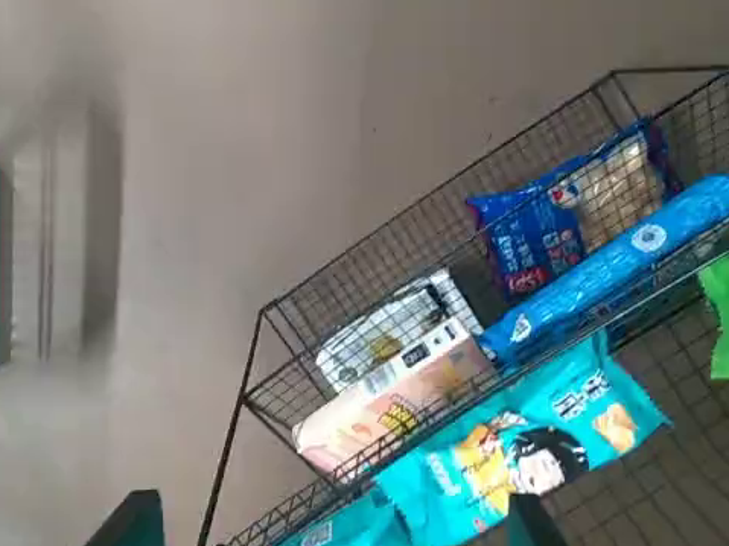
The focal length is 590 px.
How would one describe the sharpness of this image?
Somewhat soft and blurry
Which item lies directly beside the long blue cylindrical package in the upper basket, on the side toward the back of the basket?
A blue bag with a clear window
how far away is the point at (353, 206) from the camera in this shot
62.4 centimetres
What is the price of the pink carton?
The price of the pink carton cannot be determined from the photo.
